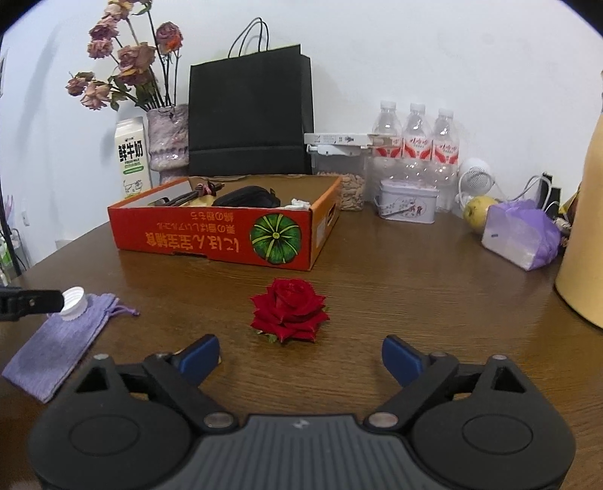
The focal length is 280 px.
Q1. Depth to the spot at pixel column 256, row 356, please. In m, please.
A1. 0.199

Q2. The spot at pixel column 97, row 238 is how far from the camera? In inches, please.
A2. 17.5

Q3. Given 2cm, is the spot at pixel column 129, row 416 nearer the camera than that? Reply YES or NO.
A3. NO

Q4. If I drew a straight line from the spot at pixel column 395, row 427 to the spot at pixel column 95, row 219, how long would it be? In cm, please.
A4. 112.5

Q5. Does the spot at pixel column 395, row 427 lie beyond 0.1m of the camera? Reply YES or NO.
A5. NO

